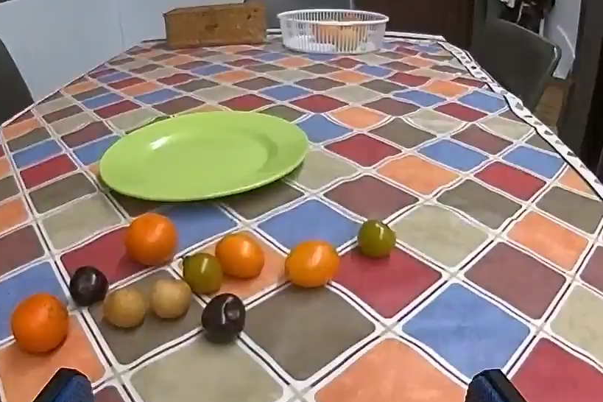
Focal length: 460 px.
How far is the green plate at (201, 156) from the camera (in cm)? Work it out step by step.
True span: about 22.0 cm
Edges: (98, 167), (308, 144)
Span in the image = sqrt((308 - 98)^2 + (167 - 144)^2) = 211 px
Depth = focal length * true span / span in the image = 460 * 22.0 / 211 = 48.0 cm
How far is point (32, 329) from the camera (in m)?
0.24
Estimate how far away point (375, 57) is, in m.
0.90
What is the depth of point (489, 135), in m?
0.54
